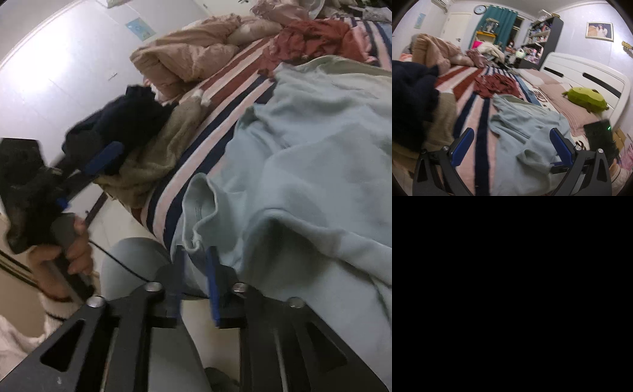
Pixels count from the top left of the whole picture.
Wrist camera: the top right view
Tell me the distance from the viewpoint to the spot at (577, 95).
A) 164.6 centimeters
B) 58.5 centimeters
C) 98.1 centimeters
-> B
Tell me the distance from the viewpoint to the crumpled garment near (496, 86).
A) 90.1 centimeters
B) 50.4 centimeters
-> B
Tell me the distance from the viewpoint to the pillow near (571, 108).
A) 228.7 centimeters
B) 53.1 centimeters
C) 110.2 centimeters
D) 25.6 centimeters
-> B
Tell me the distance from the viewpoint to the bed near (485, 120).
A) 17.9 centimeters
B) 30.2 centimeters
-> B
Tell me the distance from the viewpoint to the sweatshirt near (524, 130).
A) 29.2 centimeters
B) 13.8 centimeters
-> A
